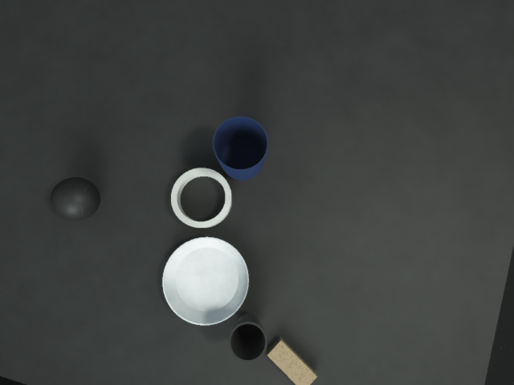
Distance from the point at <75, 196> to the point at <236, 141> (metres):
0.256 m
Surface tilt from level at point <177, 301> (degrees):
43°
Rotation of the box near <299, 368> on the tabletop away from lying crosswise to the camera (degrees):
44°
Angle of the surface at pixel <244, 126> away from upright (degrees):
1°
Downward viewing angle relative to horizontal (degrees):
83°
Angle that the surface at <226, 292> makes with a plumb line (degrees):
90°
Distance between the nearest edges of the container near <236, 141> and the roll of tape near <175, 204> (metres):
0.008 m
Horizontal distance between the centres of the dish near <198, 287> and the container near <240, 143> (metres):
0.202 m
